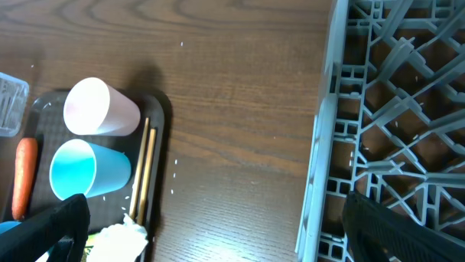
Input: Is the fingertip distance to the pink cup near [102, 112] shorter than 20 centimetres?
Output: nope
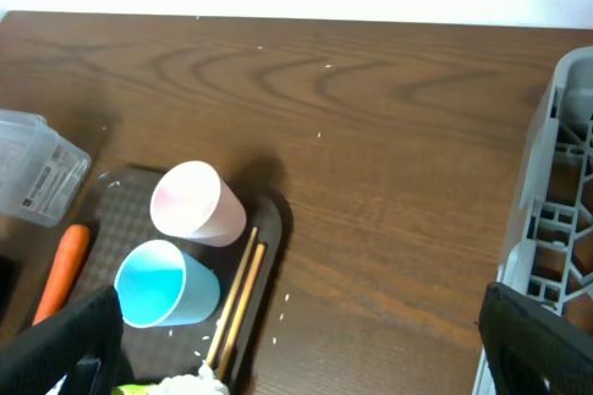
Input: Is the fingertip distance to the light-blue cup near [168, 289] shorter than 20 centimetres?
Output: nope
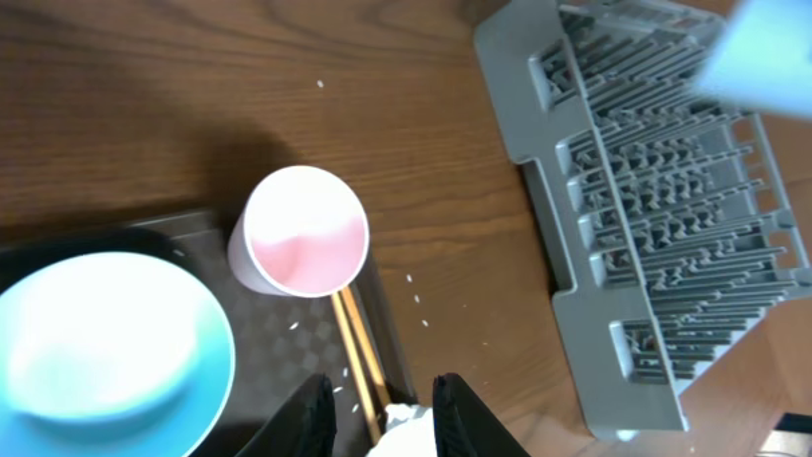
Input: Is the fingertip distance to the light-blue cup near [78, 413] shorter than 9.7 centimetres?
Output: nope
